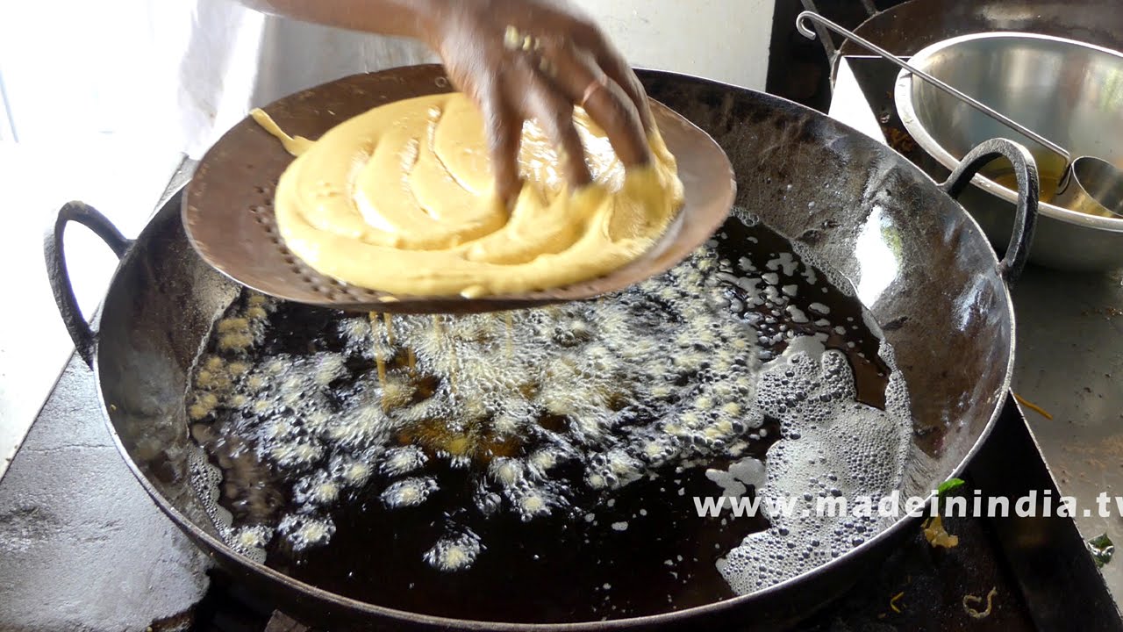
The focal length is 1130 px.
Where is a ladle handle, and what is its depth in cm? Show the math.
Position in the image: (923, 76)
Endpoints: (800, 14), (1071, 158)
Size in pixels = √((1071 - 800)² + (158 - 14)²) = 307 px
Actual size ≈ 24.3 cm
Depth = focal length · actual size / size in pixels = 1130 · 24.3 / 307 = 89.4 cm
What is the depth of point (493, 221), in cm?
64.2
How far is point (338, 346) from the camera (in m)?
0.77
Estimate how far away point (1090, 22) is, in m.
1.06
